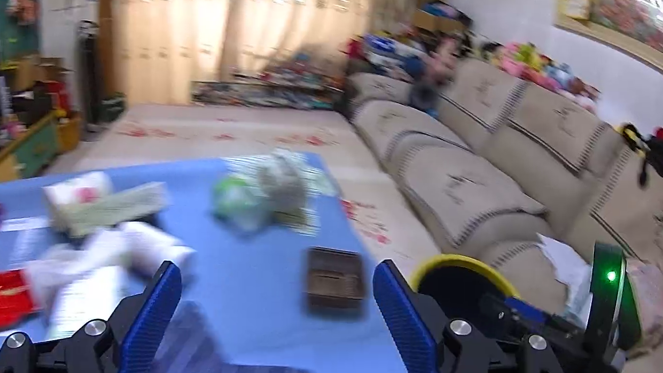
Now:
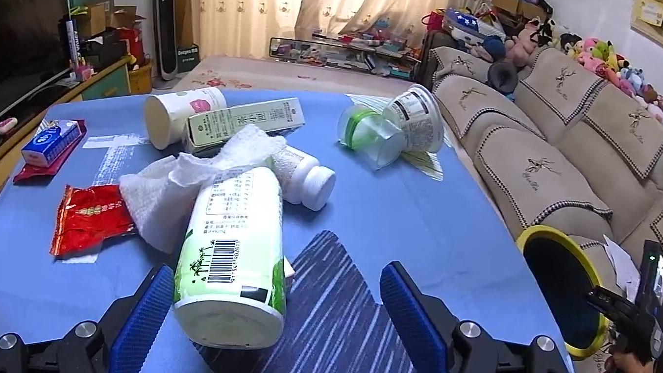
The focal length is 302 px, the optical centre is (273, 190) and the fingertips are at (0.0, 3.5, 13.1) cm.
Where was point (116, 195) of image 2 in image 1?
[27, 278]
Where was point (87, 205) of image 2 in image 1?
[7, 287]
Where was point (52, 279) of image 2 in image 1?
out of view
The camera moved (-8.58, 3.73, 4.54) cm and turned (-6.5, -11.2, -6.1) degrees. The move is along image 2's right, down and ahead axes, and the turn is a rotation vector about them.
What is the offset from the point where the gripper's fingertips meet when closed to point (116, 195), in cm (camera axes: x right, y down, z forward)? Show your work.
Same point in image 1: (27, 278)
Lens distortion: too large to triangulate
Depth ≈ 26.3 cm
Right of the camera ≈ -15.1 cm
Down from the camera ≈ 0.5 cm
Offset = (right, down, depth) - fingertips = (-15.1, 0.5, 26.3) - (0.0, 3.5, 13.1) = (-15.1, -3.0, 13.2) cm
Would closing now pinch that exact spot? no
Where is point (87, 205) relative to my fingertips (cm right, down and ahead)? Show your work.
Same point in image 1: (7, 287)
Lens distortion: too large to triangulate
Depth ≈ 25.0 cm
Right of the camera ≈ -17.8 cm
Down from the camera ≈ 1.5 cm
Offset = (right, down, depth) - fingertips = (-17.8, 1.5, 25.0) - (0.0, 3.5, 13.1) = (-17.8, -2.0, 11.9) cm
Would closing now pinch that exact spot? no
